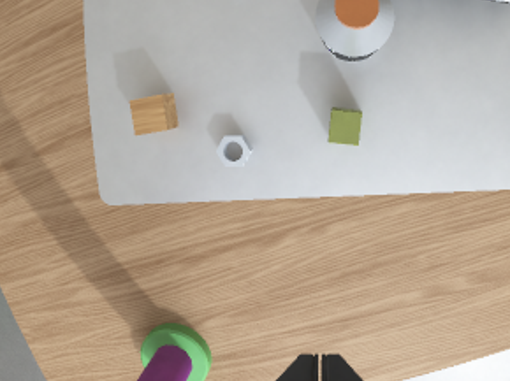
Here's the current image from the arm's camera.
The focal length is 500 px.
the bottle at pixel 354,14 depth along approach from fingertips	20.5 centimeters
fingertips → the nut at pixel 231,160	38.8 centimeters
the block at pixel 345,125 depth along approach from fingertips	34.5 centimeters
